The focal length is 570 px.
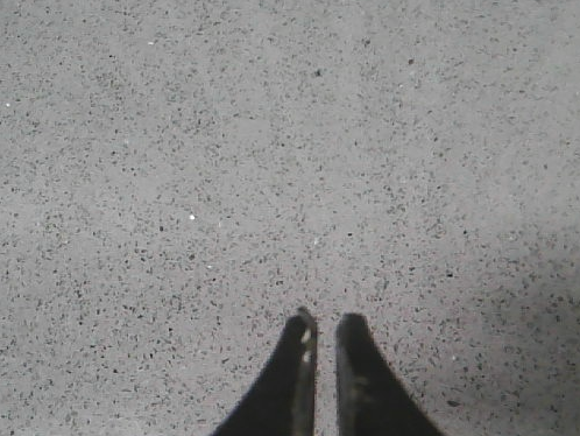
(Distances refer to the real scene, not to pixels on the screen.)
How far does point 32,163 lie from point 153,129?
0.266 ft

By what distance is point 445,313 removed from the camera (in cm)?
30.8

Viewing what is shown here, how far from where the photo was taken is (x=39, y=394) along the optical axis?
1.083ft

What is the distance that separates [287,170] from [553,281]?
0.164 m

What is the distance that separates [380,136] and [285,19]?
11.1 centimetres

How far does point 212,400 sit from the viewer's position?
12.33 inches

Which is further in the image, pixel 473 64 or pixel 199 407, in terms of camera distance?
pixel 473 64

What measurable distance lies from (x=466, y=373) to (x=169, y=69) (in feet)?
0.875

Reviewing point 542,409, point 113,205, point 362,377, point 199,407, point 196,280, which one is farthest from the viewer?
point 113,205

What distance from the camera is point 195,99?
377 millimetres

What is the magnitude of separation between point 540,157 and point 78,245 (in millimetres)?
281

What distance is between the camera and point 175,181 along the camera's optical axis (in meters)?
0.359

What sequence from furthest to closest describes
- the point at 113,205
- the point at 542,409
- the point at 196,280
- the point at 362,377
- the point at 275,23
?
the point at 275,23 > the point at 113,205 > the point at 196,280 > the point at 542,409 > the point at 362,377

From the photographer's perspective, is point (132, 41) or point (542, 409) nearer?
point (542, 409)

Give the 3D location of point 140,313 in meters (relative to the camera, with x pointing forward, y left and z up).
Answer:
(0.335, 0.086, -0.054)

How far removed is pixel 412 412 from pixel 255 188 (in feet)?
0.908

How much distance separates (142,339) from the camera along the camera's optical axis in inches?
12.99

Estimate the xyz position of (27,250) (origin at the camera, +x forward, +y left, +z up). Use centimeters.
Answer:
(36.0, 16.0, -1.9)

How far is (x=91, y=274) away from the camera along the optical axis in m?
0.348

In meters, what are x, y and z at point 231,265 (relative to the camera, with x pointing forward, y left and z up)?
(0.336, 0.034, -0.027)

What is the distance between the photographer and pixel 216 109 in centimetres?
37.2

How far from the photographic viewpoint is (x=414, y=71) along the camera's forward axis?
0.358 metres

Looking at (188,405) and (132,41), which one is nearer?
(188,405)
